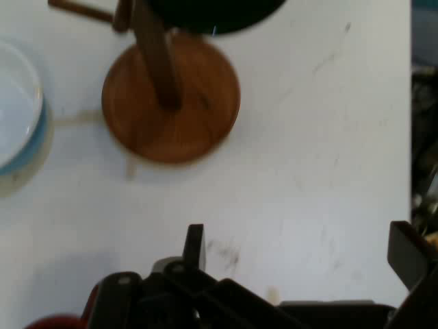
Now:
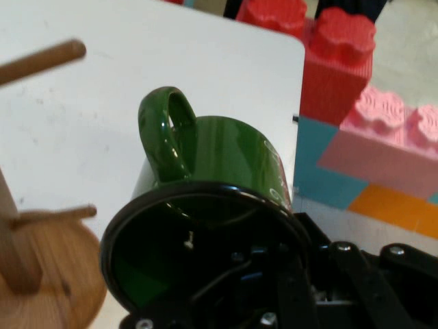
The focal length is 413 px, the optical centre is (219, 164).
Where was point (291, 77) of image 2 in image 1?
out of view
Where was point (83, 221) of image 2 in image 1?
[205, 43]
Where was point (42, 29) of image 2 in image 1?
out of view
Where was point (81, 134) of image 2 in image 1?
out of view
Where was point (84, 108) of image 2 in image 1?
out of view
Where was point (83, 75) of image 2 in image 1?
out of view
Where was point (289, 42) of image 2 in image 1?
out of view
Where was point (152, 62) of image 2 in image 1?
out of view
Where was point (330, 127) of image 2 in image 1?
out of view
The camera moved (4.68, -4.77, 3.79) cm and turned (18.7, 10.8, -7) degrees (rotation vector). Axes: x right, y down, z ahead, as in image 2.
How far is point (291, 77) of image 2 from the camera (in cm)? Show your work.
Match in image 1: out of view, so can't triangulate
Depth ≈ 65.3 cm
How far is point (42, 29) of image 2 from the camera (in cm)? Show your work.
Match in image 1: out of view, so can't triangulate
Depth ≈ 61.8 cm
